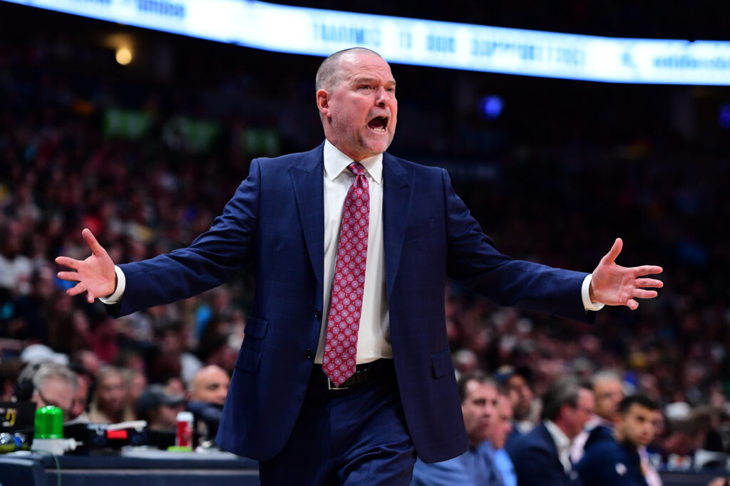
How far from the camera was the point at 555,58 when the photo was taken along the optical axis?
2636cm

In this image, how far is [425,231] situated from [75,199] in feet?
48.4

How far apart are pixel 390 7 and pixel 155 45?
23.5ft

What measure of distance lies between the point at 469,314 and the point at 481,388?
1484 centimetres

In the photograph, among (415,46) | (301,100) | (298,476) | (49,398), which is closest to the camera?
(298,476)

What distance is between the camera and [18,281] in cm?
1622

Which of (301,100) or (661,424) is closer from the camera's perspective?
(661,424)

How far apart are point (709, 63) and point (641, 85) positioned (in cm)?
115

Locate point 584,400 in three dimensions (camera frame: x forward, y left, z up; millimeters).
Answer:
(11172, -1305, -937)

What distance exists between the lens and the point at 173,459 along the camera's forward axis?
26.0ft

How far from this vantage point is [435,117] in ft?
121

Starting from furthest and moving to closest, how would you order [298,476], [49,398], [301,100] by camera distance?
[301,100] > [49,398] > [298,476]

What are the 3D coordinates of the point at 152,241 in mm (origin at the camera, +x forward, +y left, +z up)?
(19922, 2251, 19)

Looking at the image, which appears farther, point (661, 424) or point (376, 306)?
point (661, 424)

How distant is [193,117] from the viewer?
28.2 m

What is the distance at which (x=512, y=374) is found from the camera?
13797 mm

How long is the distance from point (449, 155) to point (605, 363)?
1058 cm

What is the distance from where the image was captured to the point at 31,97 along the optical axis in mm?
23484

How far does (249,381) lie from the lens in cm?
536

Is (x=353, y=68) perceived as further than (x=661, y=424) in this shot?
No

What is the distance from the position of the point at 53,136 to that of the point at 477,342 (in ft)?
18.3

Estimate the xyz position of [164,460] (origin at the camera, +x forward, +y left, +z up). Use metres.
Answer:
(7.86, 0.84, -0.91)

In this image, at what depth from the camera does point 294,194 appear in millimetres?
5594
